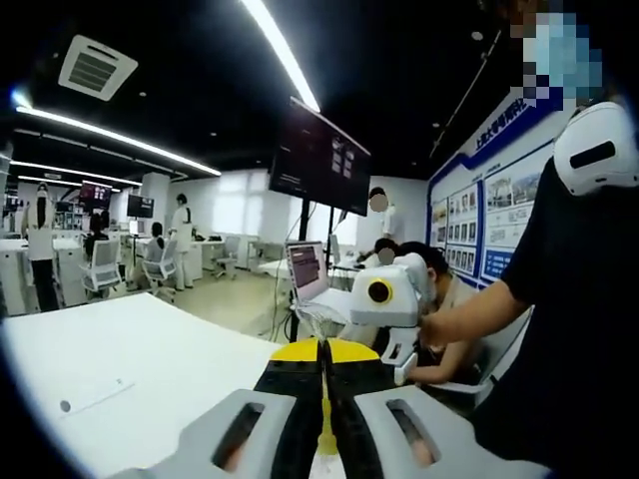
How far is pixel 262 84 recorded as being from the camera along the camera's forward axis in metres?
1.964

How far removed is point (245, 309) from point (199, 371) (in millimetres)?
2477

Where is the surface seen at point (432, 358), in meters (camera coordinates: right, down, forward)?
(0.453, 0.492, 0.685)

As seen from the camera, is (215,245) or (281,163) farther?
(215,245)

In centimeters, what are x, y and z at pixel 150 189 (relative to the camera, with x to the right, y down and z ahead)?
(-505.1, -147.3, 450.8)

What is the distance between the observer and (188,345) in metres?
0.499

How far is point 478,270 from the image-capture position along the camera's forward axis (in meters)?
1.783

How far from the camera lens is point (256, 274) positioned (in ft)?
15.566

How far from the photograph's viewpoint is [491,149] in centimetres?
147.4

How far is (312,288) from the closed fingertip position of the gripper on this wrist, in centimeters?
73.9

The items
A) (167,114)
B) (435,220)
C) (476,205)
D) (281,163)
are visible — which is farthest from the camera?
(435,220)

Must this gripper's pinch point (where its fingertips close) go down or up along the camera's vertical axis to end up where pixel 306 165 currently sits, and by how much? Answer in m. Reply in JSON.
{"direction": "up", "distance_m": 0.303}

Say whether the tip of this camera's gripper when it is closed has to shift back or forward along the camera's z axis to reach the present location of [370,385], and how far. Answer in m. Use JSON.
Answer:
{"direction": "back", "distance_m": 0.068}

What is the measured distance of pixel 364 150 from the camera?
989 mm

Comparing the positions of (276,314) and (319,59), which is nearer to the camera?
(319,59)

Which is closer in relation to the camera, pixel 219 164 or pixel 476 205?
pixel 476 205

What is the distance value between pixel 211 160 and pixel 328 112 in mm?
3363

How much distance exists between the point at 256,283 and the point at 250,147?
2808 mm

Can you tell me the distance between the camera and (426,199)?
4.129m

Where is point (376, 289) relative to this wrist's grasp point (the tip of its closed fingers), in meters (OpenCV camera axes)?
(0.055, -0.002, 0.072)

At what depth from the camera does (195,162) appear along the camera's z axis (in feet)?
13.181

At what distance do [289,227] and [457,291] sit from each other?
4342 mm

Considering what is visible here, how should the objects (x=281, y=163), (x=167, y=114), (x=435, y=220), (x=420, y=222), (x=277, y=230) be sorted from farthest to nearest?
(x=277, y=230) > (x=420, y=222) > (x=435, y=220) > (x=167, y=114) > (x=281, y=163)

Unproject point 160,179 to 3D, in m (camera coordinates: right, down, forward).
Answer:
(-4.876, -1.808, 4.747)

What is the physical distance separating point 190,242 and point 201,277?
1140 millimetres

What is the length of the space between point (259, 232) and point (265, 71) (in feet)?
11.988

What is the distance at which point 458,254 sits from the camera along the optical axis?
7.759 ft
